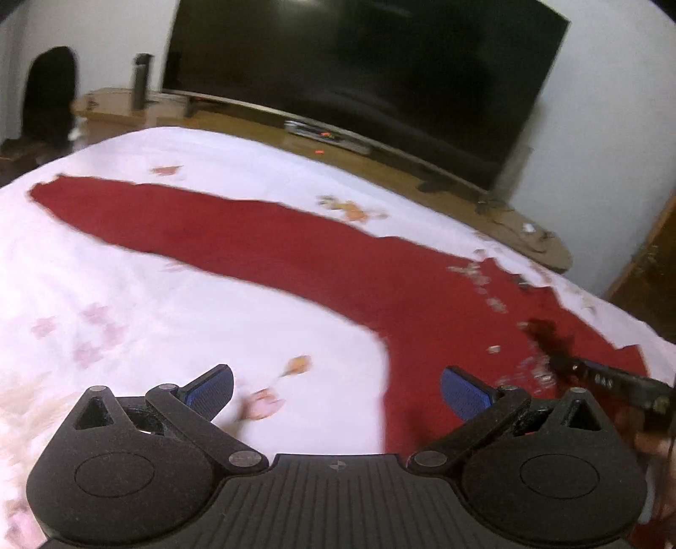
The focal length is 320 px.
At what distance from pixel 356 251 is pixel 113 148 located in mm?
372

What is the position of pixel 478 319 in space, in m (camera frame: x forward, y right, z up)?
(0.319, 0.150, -0.026)

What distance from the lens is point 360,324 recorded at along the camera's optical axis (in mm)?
252

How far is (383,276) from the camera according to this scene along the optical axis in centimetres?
30.9

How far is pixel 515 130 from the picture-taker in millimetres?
742

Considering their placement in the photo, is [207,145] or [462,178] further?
[462,178]

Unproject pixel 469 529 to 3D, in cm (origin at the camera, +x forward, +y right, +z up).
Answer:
(4.0, 2.2, -4.0)

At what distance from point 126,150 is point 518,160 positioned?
1.128 m

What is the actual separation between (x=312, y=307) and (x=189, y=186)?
0.686 ft

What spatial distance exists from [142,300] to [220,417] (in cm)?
10.2

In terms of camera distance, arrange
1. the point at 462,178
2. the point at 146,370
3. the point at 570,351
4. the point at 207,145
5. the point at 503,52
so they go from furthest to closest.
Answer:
the point at 462,178, the point at 503,52, the point at 207,145, the point at 570,351, the point at 146,370

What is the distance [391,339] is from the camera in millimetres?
250

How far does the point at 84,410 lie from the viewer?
68mm

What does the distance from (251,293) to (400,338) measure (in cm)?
12.4

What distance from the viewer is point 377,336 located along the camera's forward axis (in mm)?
247

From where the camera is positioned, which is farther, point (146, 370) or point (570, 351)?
point (570, 351)

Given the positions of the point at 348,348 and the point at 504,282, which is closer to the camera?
the point at 348,348

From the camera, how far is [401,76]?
719 mm

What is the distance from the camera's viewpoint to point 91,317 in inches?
6.53

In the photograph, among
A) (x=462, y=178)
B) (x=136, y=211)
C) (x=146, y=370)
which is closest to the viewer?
(x=146, y=370)

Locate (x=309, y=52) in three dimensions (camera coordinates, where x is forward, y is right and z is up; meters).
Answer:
(0.709, -0.084, 0.691)

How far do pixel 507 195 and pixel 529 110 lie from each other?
0.469 metres

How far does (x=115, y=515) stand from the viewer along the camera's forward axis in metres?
0.035
